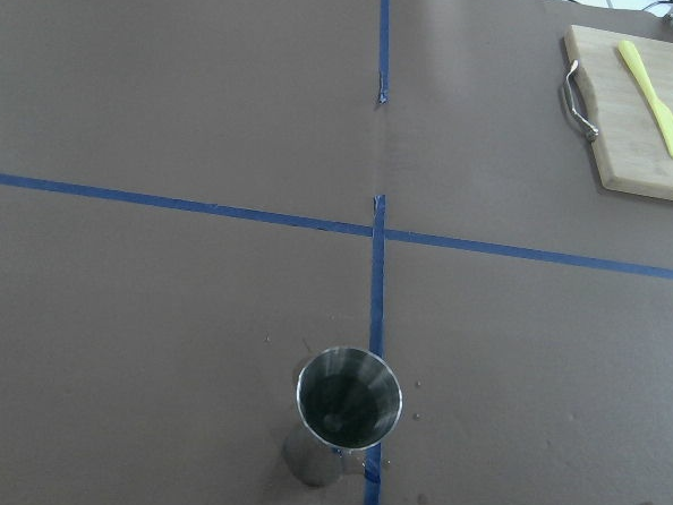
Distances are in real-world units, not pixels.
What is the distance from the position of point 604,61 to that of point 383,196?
326 millimetres

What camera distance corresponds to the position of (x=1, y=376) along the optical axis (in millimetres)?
328

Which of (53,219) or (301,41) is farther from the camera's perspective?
(301,41)

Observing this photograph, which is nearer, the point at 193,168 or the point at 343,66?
the point at 193,168

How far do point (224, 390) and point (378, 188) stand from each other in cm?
21.6

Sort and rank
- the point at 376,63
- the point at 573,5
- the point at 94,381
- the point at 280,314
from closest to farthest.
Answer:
1. the point at 94,381
2. the point at 280,314
3. the point at 376,63
4. the point at 573,5

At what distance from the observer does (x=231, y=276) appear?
15.38 inches

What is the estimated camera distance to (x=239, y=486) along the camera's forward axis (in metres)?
0.313

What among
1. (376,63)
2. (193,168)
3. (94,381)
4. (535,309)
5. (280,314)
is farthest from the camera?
(376,63)

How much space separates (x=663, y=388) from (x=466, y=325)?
0.152 meters

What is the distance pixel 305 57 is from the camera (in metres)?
0.543

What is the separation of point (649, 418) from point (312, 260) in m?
0.269

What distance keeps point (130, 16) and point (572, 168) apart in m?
0.465

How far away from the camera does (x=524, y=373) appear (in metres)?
0.382

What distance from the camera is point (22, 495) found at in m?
0.294

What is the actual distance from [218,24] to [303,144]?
18.5 centimetres

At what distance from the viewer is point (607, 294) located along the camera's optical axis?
43.2 centimetres

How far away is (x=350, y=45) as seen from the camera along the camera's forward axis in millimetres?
562

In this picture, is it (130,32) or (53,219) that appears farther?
(130,32)

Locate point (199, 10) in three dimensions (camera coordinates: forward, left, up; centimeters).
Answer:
(55.9, 14.5, 25.6)

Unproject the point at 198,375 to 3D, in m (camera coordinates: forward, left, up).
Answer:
(0.347, 0.091, -0.082)

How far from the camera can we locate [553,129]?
0.535 meters

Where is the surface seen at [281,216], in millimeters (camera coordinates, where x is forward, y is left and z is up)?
(428, 45, 29)
